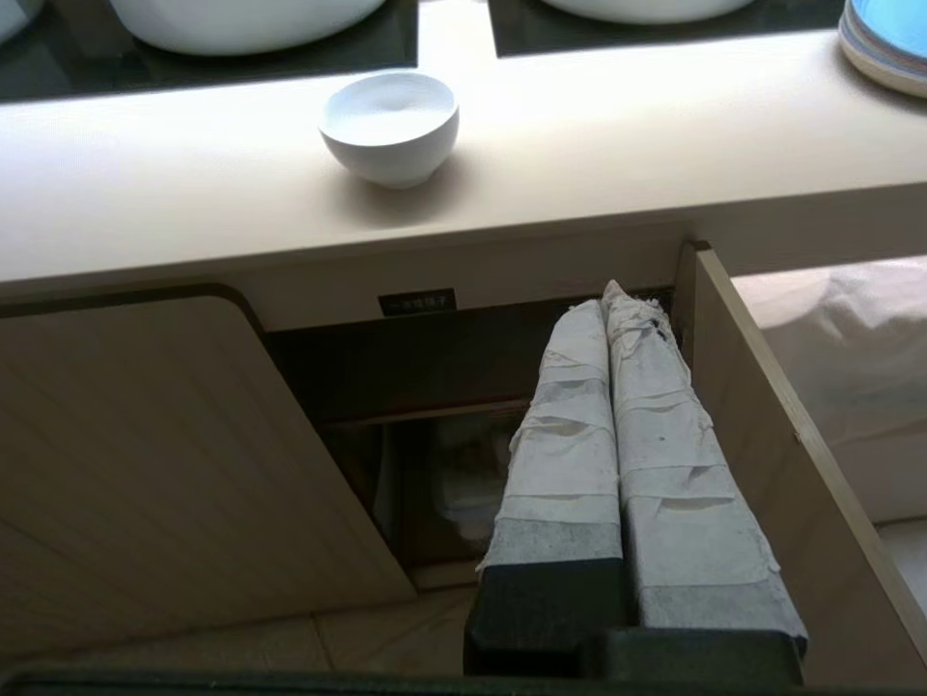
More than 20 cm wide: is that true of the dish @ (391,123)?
No.
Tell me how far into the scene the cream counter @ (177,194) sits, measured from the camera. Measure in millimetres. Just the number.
536
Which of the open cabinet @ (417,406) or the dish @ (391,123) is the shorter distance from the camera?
dish
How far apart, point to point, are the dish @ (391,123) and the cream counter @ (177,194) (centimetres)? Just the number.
19.5
